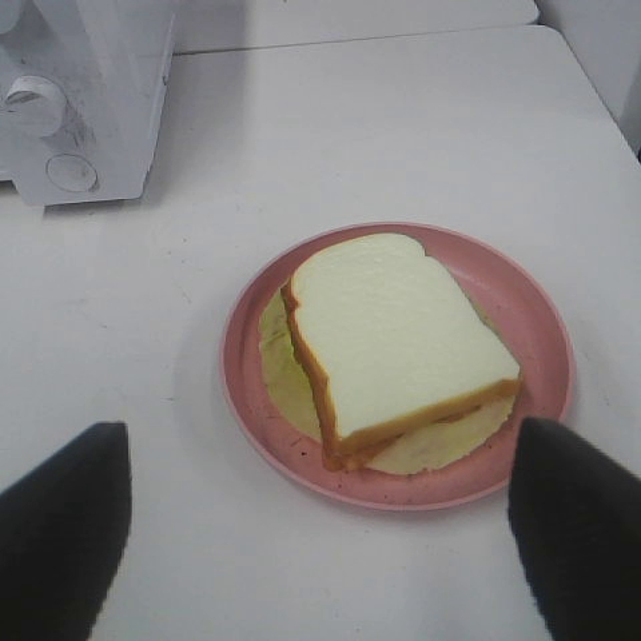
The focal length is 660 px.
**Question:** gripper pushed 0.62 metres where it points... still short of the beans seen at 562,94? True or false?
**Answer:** No beans in view.

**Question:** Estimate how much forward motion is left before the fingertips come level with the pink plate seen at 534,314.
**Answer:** ~0.285 metres.

